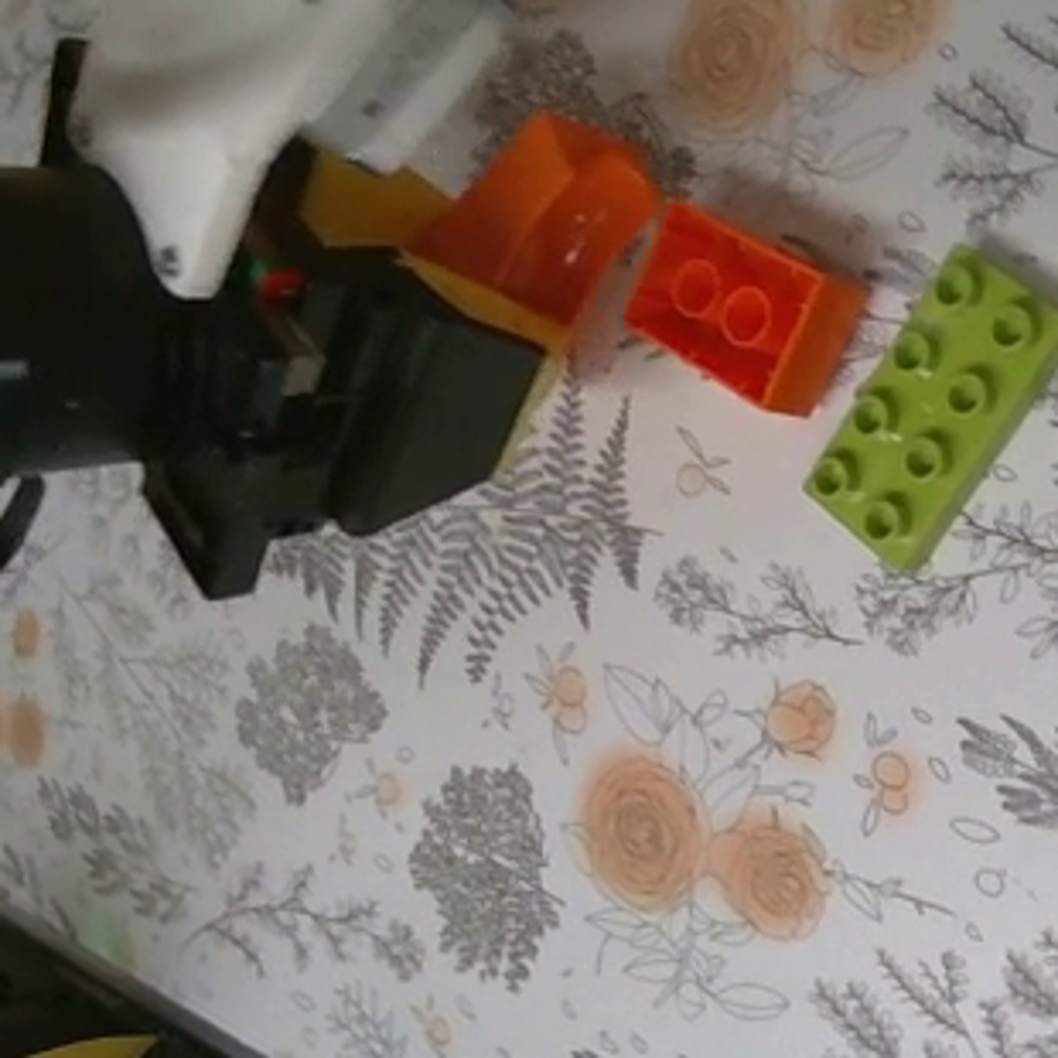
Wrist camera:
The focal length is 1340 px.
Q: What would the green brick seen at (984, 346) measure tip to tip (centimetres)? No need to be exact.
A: 6 centimetres
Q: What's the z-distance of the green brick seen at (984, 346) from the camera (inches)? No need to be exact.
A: 11 inches
